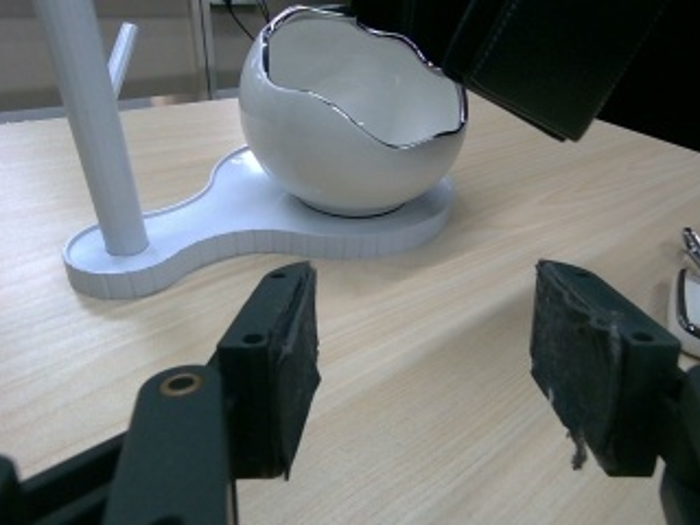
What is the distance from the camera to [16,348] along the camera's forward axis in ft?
0.69

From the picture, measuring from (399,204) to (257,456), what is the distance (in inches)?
8.95

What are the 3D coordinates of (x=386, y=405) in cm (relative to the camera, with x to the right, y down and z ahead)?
(1.5, 5.8, 19.1)

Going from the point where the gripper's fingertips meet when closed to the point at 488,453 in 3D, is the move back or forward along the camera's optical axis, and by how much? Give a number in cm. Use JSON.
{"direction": "forward", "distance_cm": 6.1}

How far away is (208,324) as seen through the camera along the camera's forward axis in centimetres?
22.7

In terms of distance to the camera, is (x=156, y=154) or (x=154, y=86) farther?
(x=154, y=86)

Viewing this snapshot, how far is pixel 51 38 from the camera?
196mm

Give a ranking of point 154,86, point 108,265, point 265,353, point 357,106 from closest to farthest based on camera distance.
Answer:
point 265,353, point 108,265, point 357,106, point 154,86

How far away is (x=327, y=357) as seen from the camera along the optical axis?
213 millimetres

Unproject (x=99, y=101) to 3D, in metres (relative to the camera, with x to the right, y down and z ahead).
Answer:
(-0.107, -0.069, 0.212)

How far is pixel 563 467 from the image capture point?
170mm

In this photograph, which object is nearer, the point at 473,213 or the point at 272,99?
the point at 272,99

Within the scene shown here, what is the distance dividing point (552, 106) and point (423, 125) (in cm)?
11.9

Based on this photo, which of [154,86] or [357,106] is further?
[154,86]

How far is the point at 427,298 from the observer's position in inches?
9.92

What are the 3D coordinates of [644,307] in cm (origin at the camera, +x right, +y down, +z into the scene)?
(16.6, 2.5, 25.4)

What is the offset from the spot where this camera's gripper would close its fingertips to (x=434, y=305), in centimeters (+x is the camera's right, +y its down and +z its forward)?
(2.6, 1.5, 13.5)

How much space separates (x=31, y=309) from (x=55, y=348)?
0.112 feet

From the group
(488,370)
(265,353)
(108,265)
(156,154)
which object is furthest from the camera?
(156,154)

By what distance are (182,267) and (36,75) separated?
57.39 inches

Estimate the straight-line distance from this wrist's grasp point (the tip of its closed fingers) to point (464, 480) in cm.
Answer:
9.0

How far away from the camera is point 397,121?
32.5cm

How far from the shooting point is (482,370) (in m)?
0.21

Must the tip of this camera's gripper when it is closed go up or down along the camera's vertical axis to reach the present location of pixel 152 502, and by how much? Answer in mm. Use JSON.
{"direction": "down", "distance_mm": 17}

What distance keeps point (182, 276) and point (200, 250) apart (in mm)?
17

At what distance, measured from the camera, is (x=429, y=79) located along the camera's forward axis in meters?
0.31
